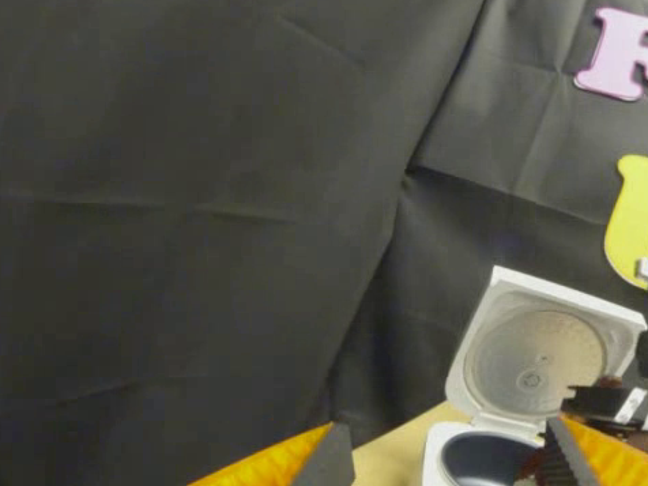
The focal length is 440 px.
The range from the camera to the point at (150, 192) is 26.5 inches.
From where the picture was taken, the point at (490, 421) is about 23.0 inches away.
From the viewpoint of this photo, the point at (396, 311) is 45.3 inches away.
